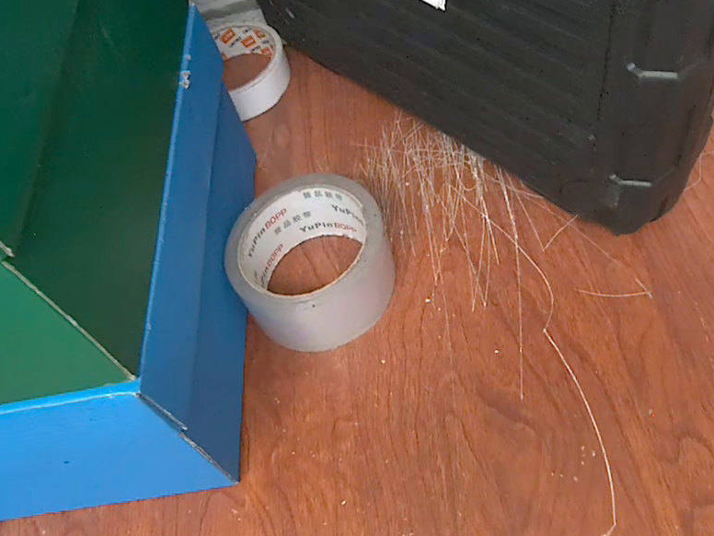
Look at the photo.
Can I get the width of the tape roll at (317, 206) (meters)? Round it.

About 0.09 m across.

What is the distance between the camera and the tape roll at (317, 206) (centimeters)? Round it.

Roughly 41 cm.

